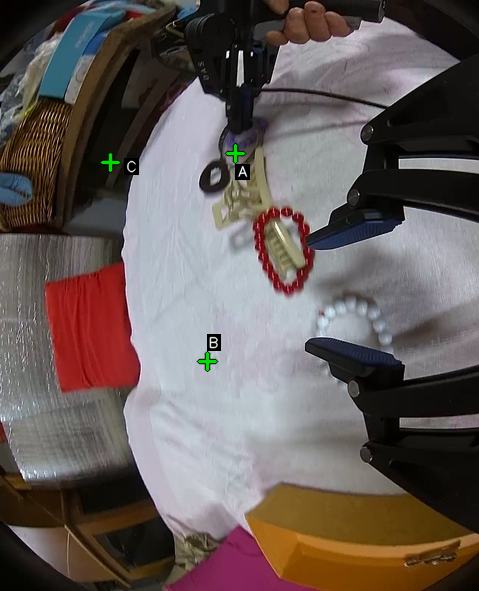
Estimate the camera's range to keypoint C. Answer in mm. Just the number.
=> 726
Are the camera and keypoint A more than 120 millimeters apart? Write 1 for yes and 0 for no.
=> 1
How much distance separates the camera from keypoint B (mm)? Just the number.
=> 271
